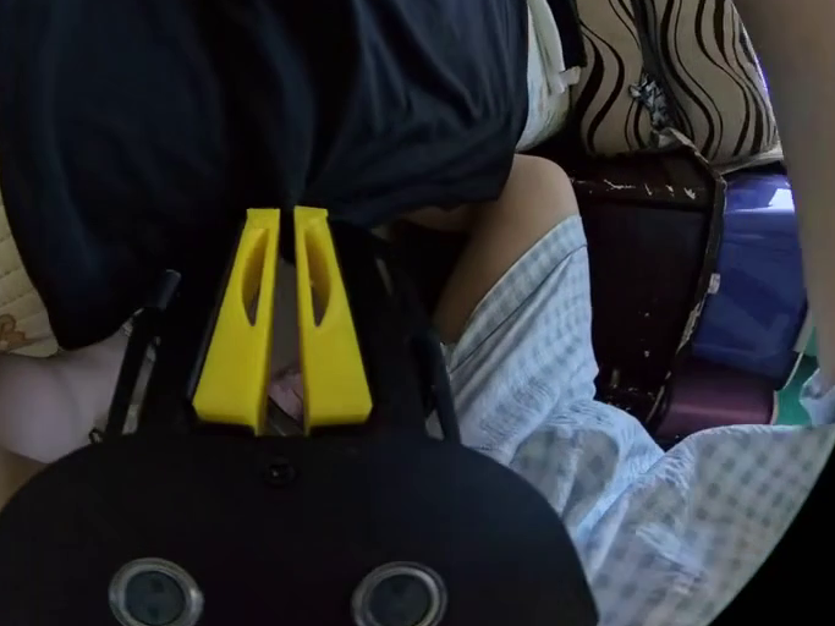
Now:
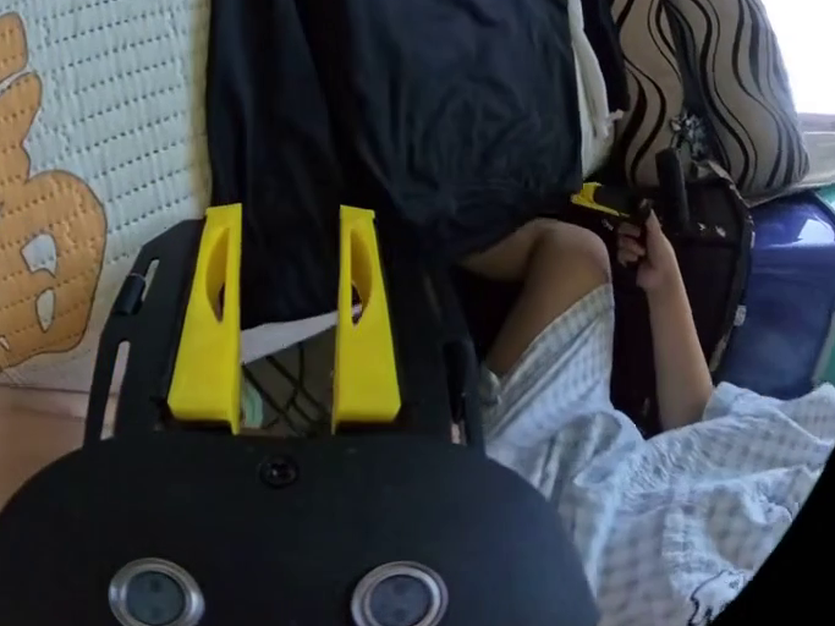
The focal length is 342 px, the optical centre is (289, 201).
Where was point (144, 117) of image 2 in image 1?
out of view
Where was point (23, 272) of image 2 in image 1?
out of view
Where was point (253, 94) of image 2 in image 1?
out of view
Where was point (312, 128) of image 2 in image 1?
out of view
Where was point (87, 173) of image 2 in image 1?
out of view
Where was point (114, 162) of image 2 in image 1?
out of view
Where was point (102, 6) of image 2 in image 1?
out of view
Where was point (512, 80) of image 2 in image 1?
out of view
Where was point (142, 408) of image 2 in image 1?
on the gripper
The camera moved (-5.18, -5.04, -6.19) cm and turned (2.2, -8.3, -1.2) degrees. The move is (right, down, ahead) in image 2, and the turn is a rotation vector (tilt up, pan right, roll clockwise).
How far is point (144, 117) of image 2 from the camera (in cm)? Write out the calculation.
In image 1: out of view, so can't triangulate
Estimated depth ≈ 15.9 cm
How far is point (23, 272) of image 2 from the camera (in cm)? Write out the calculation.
In image 1: out of view, so can't triangulate
Estimated depth ≈ 13.6 cm
